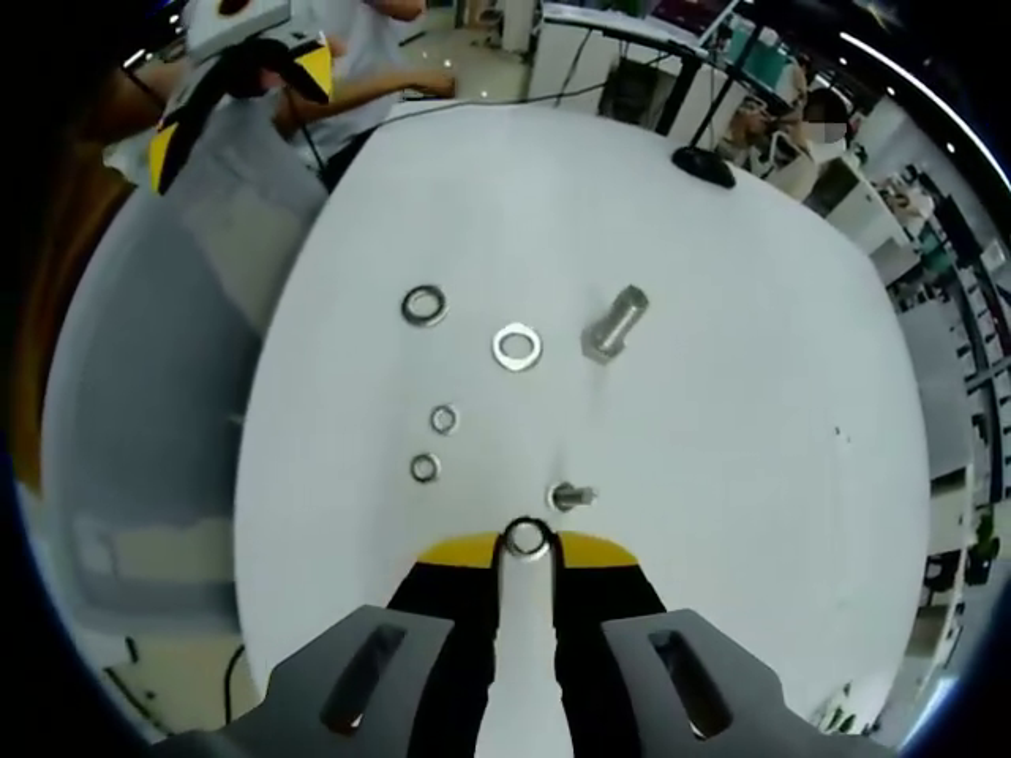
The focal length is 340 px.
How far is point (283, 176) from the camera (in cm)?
22.1
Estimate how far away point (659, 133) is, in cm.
55.7
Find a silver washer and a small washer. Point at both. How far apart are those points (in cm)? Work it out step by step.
Silver washer: at (517, 330), depth ≈ 23.7 cm
Small washer: at (416, 315), depth ≈ 23.3 cm
Difference in the image plane ≈ 7.5 cm
Depth difference = 23.7 − 23.3 = 0.4 cm
Straight-line distance = √(difference in the image plane² + depth difference²) = √(7.5² + 0.4²) = 7.5 cm
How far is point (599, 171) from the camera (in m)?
0.320
